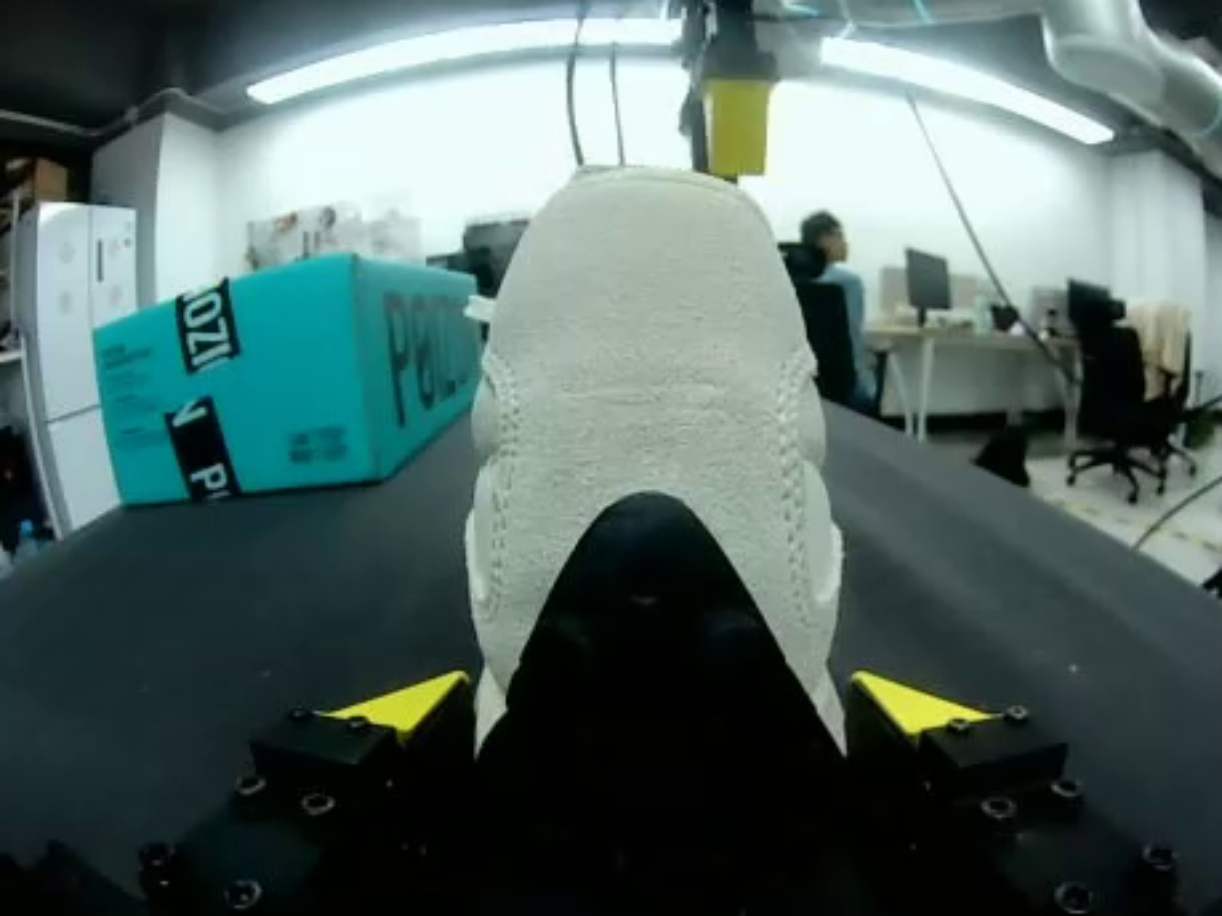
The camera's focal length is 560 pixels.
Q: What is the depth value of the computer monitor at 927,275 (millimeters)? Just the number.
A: 2974
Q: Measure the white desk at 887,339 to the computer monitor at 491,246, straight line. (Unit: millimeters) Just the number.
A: 2273
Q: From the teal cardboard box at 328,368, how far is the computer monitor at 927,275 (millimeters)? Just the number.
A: 3426
